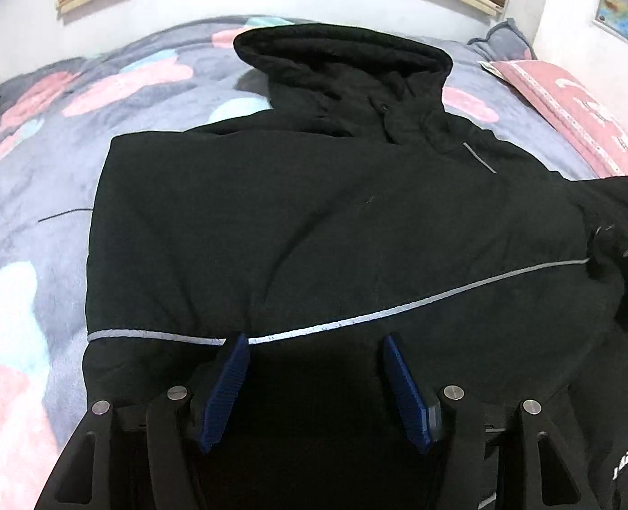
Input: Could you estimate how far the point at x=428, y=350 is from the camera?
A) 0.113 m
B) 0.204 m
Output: A
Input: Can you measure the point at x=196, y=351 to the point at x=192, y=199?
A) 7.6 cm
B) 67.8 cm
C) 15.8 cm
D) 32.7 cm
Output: A
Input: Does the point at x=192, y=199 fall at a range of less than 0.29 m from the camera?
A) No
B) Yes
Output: B
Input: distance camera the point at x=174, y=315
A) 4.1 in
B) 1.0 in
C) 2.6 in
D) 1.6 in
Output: A
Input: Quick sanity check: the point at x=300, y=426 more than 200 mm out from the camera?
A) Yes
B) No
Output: B
